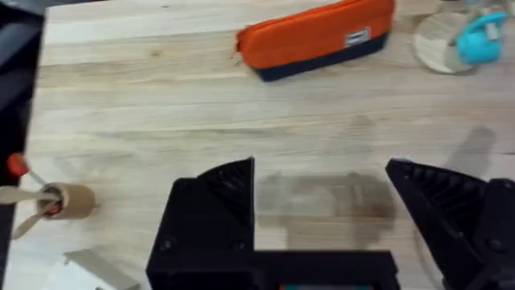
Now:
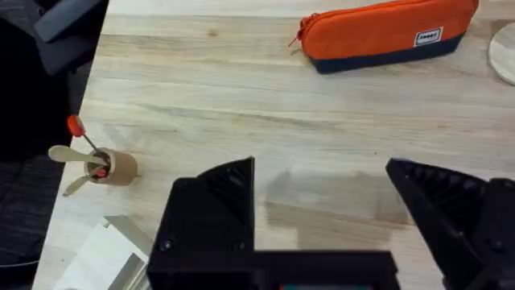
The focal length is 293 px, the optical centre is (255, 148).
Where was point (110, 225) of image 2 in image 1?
[71, 261]
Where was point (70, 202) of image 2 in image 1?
[23, 245]
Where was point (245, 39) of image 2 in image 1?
[189, 55]
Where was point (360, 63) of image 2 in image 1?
[300, 67]
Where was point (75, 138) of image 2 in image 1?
[22, 176]
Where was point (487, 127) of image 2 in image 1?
[422, 114]
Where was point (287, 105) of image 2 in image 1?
[238, 116]
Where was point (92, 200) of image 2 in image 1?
[49, 239]
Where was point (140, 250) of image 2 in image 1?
[106, 283]
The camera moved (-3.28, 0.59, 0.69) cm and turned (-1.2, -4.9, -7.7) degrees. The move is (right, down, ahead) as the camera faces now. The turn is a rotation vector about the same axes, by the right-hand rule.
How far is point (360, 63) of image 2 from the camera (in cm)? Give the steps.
Same point in image 1: (300, 67)
Lens distortion: small
Corrected for the turn = (300, 67) rotated by (1.2, 4.9, 7.7) degrees = (338, 67)
Shift in x = 338 - 360 = -22 px
Pixels from centre = 338 - 255 = 83 px
Depth = (focal length * move right - pixels from centre * move ahead) / shift = (293 * (-3.28) - 83 * 0.69) / (-22) = (-961.04 - 57.27) / (-22) = -1018.31 / (-22) = 46.3 cm
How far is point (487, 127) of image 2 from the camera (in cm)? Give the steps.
Same point in image 1: (422, 114)
Lens distortion: small
Corrected for the turn = (422, 114) rotated by (1.2, 4.9, 7.7) degrees = (461, 131)
Shift in x = 461 - 487 = -26 px
Pixels from centre = 461 - 255 = 206 px
Depth = (focal length * move right - pixels from centre * move ahead) / shift = (293 * (-3.28) - 206 * 0.69) / (-26) = (-961.04 - 142.14) / (-26) = -1103.18 / (-26) = 42.4 cm
